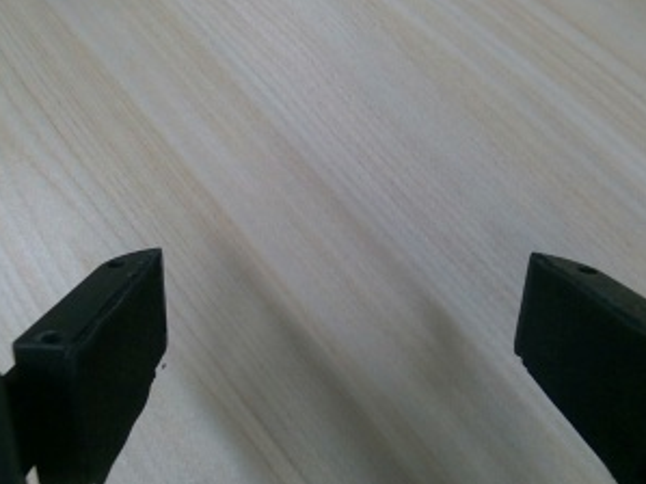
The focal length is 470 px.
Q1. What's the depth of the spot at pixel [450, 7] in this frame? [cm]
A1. It's about 15.1 cm away.

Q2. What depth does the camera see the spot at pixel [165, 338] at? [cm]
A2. 9.2 cm, roughly.

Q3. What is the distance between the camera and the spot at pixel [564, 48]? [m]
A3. About 0.149 m.

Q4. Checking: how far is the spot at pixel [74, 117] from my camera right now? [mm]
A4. Estimated at 139 mm.

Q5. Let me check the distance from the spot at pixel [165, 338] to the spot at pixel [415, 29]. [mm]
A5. About 120 mm.

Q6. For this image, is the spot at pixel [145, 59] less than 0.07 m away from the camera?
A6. nope

